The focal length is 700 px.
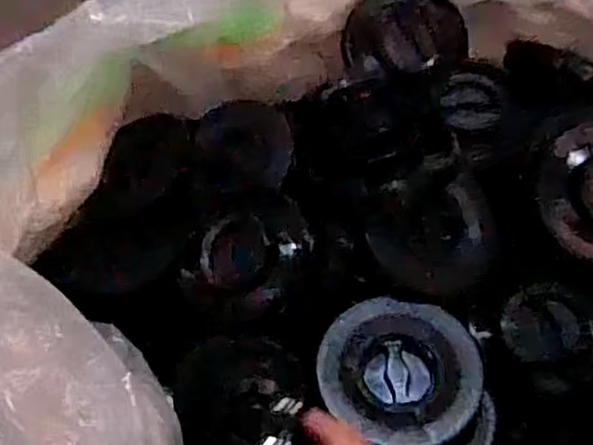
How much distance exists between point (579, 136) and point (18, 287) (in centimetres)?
49.3

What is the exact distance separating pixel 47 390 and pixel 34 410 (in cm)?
1.3

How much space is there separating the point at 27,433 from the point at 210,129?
0.374m

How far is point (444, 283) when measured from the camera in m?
0.619

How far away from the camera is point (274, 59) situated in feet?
2.371

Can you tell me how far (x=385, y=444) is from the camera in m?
0.547

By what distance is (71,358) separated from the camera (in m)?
0.412

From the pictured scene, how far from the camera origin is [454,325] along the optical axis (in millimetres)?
591

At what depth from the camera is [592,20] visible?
0.675m

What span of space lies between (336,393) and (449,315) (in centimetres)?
11.7

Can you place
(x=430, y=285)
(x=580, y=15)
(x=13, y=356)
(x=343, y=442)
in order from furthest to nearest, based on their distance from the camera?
(x=580, y=15) → (x=430, y=285) → (x=343, y=442) → (x=13, y=356)

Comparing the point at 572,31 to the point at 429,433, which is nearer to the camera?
the point at 429,433

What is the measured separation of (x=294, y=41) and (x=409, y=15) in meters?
0.123

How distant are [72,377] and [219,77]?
0.394m

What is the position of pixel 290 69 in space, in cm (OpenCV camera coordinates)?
(-0.7, -15.9, 72.7)

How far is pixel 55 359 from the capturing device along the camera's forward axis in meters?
0.408

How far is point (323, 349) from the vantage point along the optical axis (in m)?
0.590

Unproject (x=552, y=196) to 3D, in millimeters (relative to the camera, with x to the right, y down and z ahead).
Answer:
(229, -23, 642)

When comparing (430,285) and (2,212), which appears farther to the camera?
(430,285)

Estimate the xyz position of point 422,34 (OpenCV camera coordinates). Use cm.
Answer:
(12.9, -19.4, 72.8)

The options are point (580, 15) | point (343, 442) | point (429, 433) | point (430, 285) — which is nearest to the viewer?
point (343, 442)

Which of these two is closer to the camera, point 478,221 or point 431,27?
point 478,221

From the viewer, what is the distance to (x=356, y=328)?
1.960 feet
